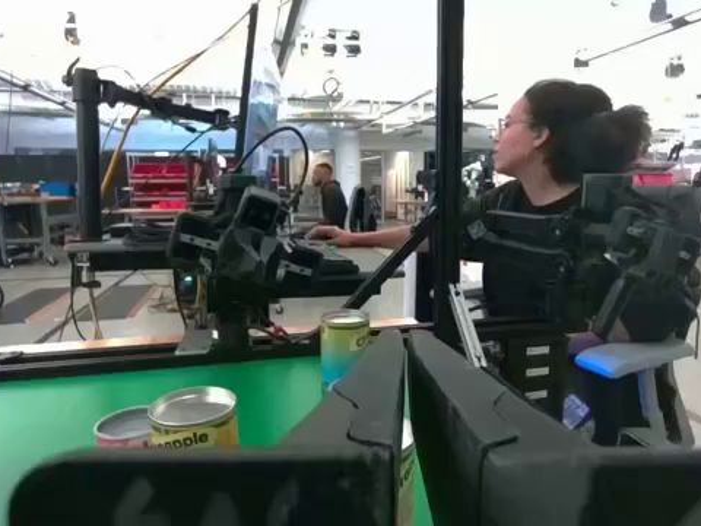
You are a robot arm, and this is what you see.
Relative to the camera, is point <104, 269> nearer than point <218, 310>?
no
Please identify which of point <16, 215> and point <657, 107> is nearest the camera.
point <657, 107>
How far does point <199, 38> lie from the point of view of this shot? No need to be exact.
approximately 4.3 metres
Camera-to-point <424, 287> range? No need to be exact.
approximately 0.9 metres
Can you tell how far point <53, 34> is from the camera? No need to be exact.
approximately 4.6 metres
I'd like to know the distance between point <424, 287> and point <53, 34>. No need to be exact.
approximately 5.2 metres
